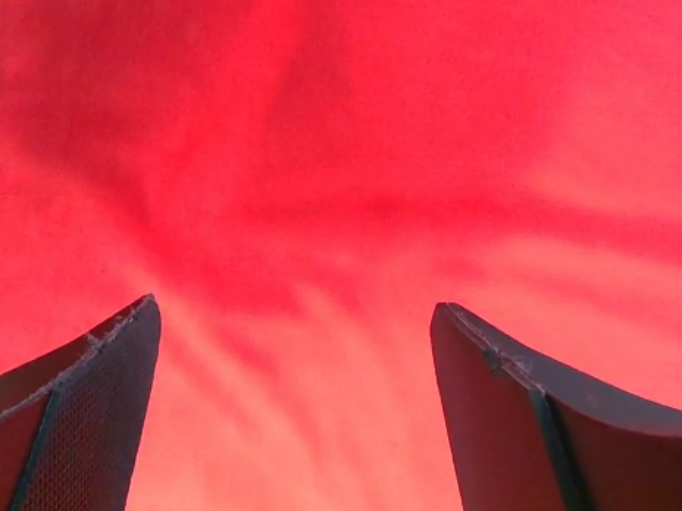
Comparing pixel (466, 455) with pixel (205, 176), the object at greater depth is pixel (205, 176).
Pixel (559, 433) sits 81 millimetres from the camera.
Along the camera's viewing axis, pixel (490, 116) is 165 millimetres out.
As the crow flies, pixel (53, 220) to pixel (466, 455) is 130 millimetres.
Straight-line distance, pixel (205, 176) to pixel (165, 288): 39 millimetres.
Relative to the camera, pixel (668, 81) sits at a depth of 166 millimetres.
